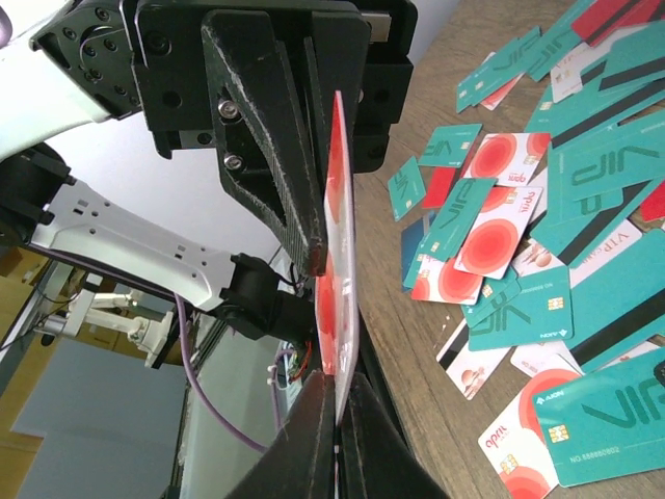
Pixel column 312, row 391 appears at a camera distance of 3.2 inches.
Pixel column 123, row 359 appears at a camera distance of 145.8 inches.
Pixel column 441, row 377 appears at a camera distance of 13.5 inches.
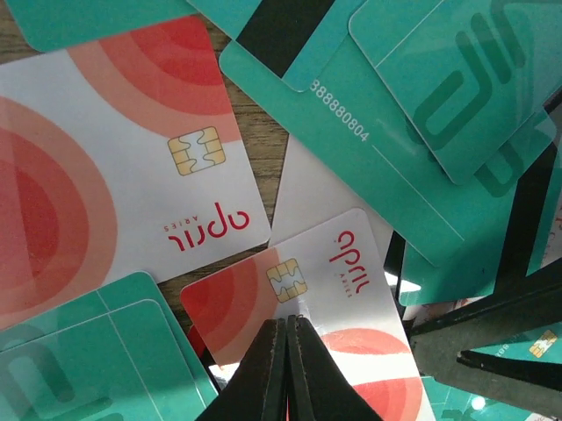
Pixel column 488, row 132 appears at a camera distance of 3.7 inches.
Pixel column 544, row 154 appears at a camera distance of 4.1 inches.
Pixel column 405, row 123 appears at a camera distance of 3.5 inches.
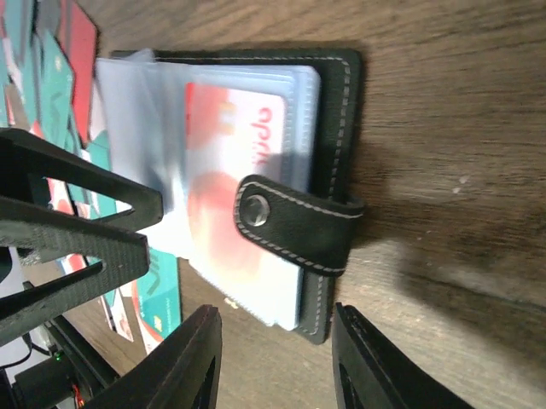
Pixel column 400, row 319 appears at a camera distance of 4.1 inches.
Pixel column 503, row 106 appears at a camera distance of 2.9 inches.
Pixel column 145, row 252 appears at a camera distance of 4.9 inches.
